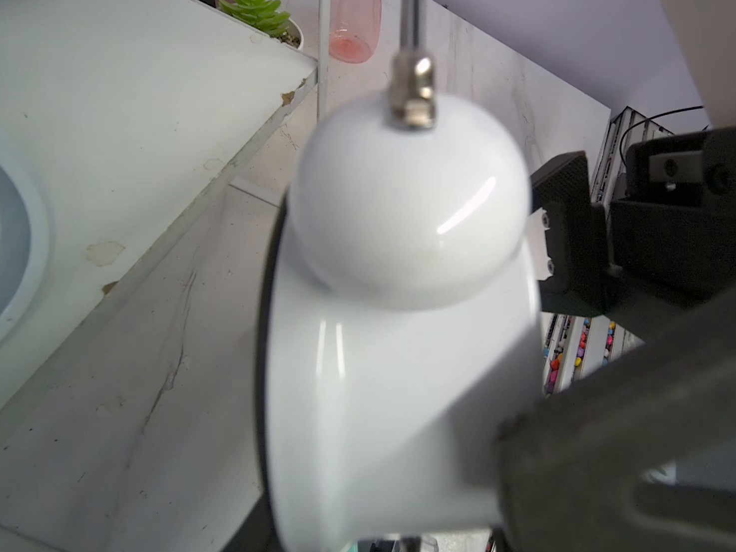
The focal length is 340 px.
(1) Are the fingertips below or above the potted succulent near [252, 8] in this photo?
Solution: Below.
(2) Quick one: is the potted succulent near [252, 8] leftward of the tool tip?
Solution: Yes.
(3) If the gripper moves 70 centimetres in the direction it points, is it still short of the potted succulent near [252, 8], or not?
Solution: No.
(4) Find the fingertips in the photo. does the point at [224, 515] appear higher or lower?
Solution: Lower.
